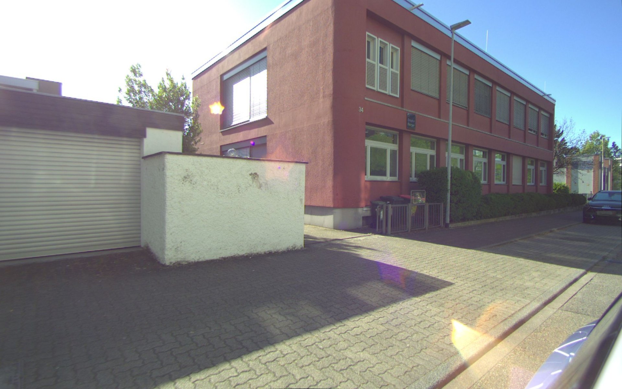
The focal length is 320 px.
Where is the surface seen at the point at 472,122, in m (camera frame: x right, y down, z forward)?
(8.60, -3.40, 16.73)

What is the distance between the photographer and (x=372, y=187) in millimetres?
11812

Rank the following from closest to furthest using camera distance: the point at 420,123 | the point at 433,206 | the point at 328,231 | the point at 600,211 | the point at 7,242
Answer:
the point at 7,242
the point at 328,231
the point at 433,206
the point at 420,123
the point at 600,211

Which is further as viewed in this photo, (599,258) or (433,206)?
(433,206)

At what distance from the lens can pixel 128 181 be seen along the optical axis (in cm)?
666

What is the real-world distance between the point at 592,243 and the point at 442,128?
6866 mm

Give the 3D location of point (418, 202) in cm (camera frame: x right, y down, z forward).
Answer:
(388, 39, 1117)

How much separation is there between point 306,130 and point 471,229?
264 inches

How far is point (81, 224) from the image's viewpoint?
617 centimetres

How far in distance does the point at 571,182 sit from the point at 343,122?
153 feet

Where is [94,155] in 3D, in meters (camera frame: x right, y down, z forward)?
(-4.15, -0.67, 6.28)

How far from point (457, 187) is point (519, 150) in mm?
12401

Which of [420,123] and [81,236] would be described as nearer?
[81,236]

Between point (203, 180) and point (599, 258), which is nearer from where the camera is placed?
point (203, 180)

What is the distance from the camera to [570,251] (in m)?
8.15

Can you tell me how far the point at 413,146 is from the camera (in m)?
13.6

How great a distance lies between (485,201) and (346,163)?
807 cm

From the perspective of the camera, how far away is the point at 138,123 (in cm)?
650

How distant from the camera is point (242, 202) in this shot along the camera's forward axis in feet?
21.0

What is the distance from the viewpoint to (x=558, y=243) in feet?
30.6

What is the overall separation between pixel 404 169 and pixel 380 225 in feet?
9.61

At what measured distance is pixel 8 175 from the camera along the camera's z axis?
5509 mm

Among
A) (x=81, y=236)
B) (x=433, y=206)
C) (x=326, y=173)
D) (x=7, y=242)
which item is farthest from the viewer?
(x=433, y=206)
